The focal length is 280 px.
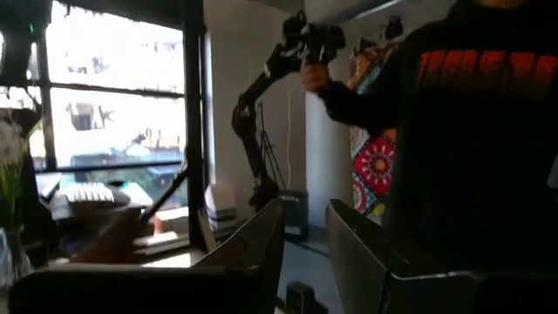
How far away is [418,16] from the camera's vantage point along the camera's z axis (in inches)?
108.38

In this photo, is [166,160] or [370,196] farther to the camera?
[166,160]

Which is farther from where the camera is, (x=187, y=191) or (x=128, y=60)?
(x=128, y=60)

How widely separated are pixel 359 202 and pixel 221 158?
1693 millimetres

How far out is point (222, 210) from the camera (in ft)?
11.055

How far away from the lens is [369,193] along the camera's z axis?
8.427ft

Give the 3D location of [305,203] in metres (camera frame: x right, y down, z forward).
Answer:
(0.293, 0.542, 3.510)

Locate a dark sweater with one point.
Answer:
(471,131)

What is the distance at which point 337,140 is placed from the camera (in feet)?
10.922

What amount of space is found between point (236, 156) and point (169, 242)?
2.726 m

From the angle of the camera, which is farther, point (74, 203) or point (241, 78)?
point (241, 78)

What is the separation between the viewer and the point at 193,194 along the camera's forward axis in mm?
787

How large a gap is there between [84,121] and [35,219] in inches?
109.43

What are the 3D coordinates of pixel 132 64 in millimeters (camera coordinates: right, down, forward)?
(-1606, -1033, 3023)

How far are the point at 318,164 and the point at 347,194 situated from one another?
49.9cm

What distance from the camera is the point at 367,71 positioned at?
234.1 centimetres

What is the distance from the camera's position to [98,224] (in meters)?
0.990

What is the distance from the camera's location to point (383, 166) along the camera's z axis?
97.69 inches
